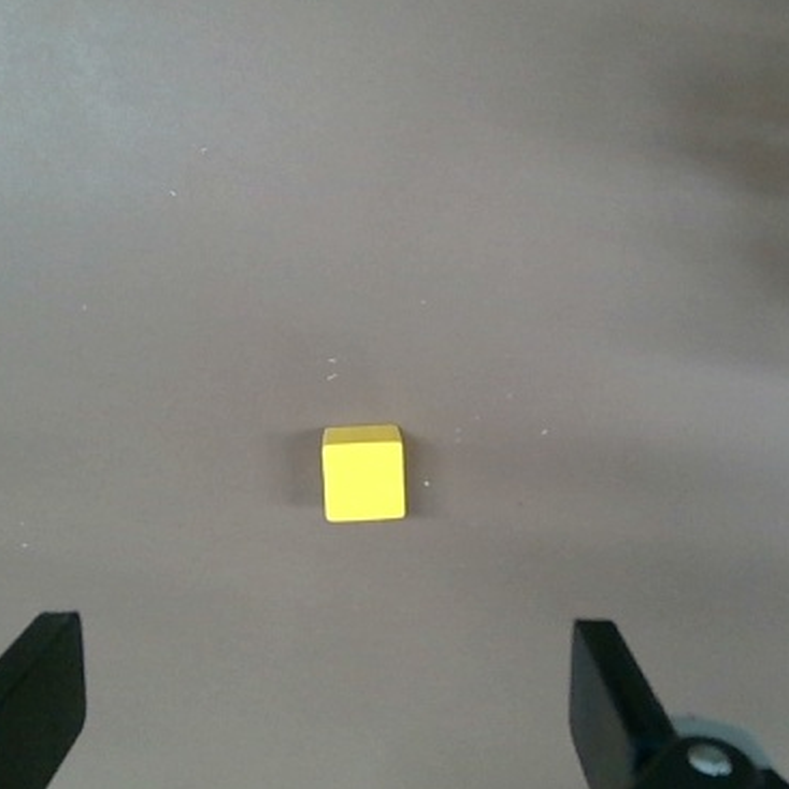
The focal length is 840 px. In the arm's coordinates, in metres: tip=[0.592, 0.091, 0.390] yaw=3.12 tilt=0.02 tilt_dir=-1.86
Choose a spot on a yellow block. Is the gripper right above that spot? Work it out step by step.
Yellow block: pixel (364, 456)
Spot straight below the gripper: (364, 370)
Gap right in the picture ≈ -0.001 m
Gap up in the picture ≈ -0.048 m
Picture right, in the arm's axes = (cos(yaw), sin(yaw)) = (cos(3.12), sin(3.12)) = (-1.000, 0.022)
Picture up, in the arm's axes = (-sin(yaw), cos(yaw)) = (-0.022, -1.000)
Move = gap right * picture right + gap up * picture up = -0.001 * (-1.000, 0.022) + (-0.048) * (-0.022, -1.000) = (0.002, 0.048) m
New position = tip + move = (0.592, 0.091) + (0.002, 0.048) = (0.594, 0.139) m
Distance to move = sqrt(0.002^2 + 0.048^2) = 0.048 m
Lined up (within 0.02 m)? 0.048 >= 0.02, so no
